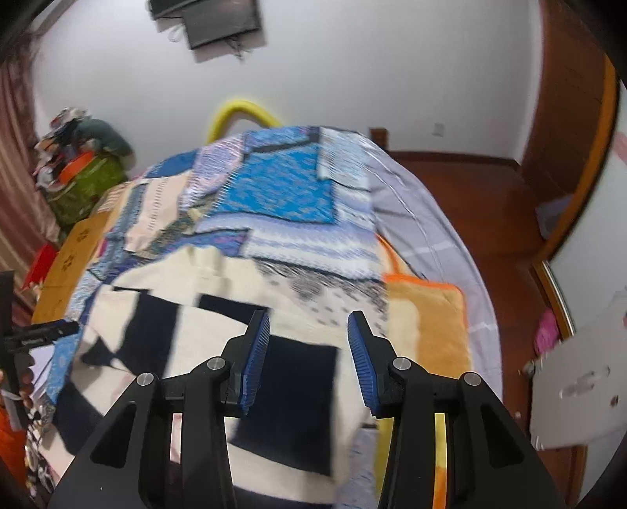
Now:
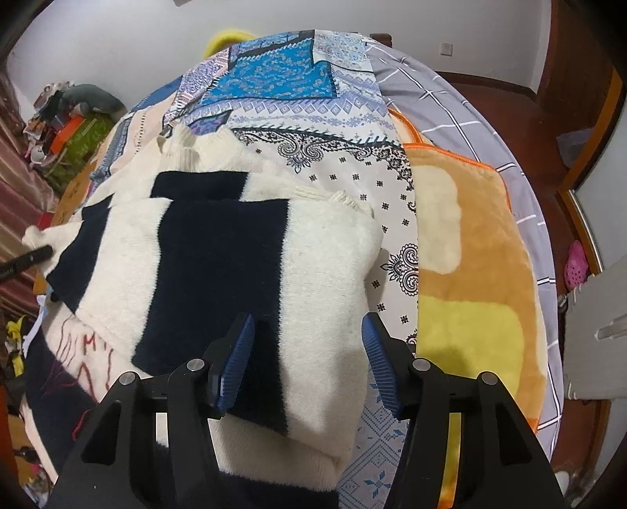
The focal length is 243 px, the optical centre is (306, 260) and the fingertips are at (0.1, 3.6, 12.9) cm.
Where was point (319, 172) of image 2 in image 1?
[320, 306]
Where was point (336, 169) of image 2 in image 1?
[332, 303]
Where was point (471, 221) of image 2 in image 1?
[426, 341]
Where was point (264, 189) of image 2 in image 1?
[282, 323]
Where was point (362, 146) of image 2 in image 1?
[352, 281]
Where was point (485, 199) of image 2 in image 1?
[441, 320]
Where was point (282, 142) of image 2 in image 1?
[293, 277]
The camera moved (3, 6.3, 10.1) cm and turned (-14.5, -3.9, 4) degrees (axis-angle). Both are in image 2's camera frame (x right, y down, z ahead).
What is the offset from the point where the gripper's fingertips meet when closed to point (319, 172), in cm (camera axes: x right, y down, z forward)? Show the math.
Match in image 1: (320, 306)
Lens distortion: too large to triangulate
Depth by eye ≈ 22.8 cm
Right of the camera ≈ 1.3 cm
Down from the camera ≈ -8.6 cm
Offset = (right, down, depth) − fingertips = (1.3, -8.6, 22.8) − (0.1, 3.6, 12.9) = (1.2, -12.2, 9.9) cm
Between the fingers? no
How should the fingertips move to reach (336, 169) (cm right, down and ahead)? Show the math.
Match in image 1: (332, 303)
Lens distortion: too large to triangulate
Depth by eye ≈ 23.0 cm
Right of the camera ≈ 3.0 cm
Down from the camera ≈ -9.1 cm
Offset = (right, down, depth) − fingertips = (3.0, -9.1, 23.0) − (0.1, 3.6, 12.9) = (2.9, -12.7, 10.1) cm
Between the fingers? no
